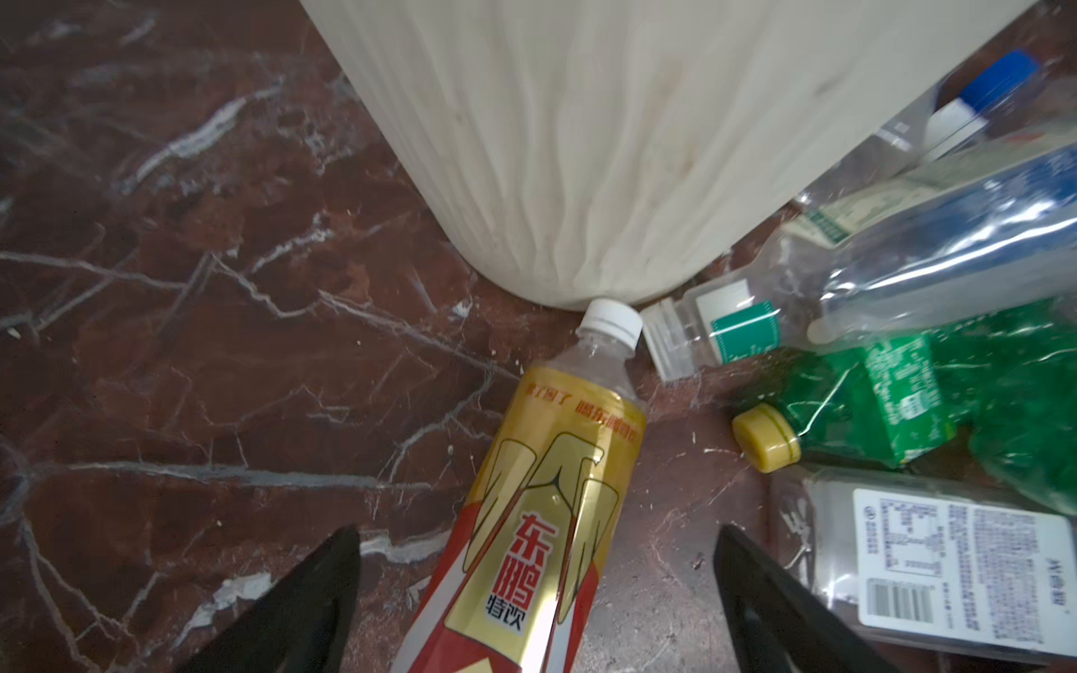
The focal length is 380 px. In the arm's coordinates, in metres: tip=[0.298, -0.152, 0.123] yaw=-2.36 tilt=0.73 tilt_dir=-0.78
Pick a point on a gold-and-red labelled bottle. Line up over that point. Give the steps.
Gold-and-red labelled bottle: pixel (561, 496)
Spot straight below the gripper: (534, 511)
Error right in the picture ≈ 0.011 m
Error up in the picture ≈ 0.005 m
Picture right, in the arm's axes = (cos(yaw), sin(yaw)) = (cos(-2.36), sin(-2.36)) = (-0.710, -0.704)
Picture up, in the arm's axes = (-sin(yaw), cos(yaw)) = (0.704, -0.710)
Move = error right × picture right + error up × picture up = 0.011 × (-0.710, -0.704) + 0.005 × (0.704, -0.710) = (-0.004, -0.011) m
Goal = tip + move = (0.298, -0.152) + (-0.004, -0.011) = (0.294, -0.163) m
Length of the move = √((-0.004)² + (-0.011)²) = 0.012 m
Already lined up (within 0.02 m)? 0.012 < 0.02, so yes
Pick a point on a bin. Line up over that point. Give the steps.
Bin: pixel (583, 145)
Spot straight below the gripper: (534, 511)
Error right in the picture ≈ 0.013 m
Error up in the picture ≈ 0.087 m
Picture right, in the arm's axes = (cos(yaw), sin(yaw)) = (cos(-2.36), sin(-2.36)) = (-0.710, -0.704)
Picture up, in the arm's axes = (-sin(yaw), cos(yaw)) = (0.704, -0.710)
Move = error right × picture right + error up × picture up = 0.013 × (-0.710, -0.704) + 0.087 × (0.704, -0.710) = (0.052, -0.071) m
Goal = tip + move = (0.298, -0.152) + (0.052, -0.071) = (0.350, -0.223) m
Length of the move = √(0.052² + (-0.071)²) = 0.088 m
Already lined up (within 0.02 m)? 0.088 ≥ 0.02, so no
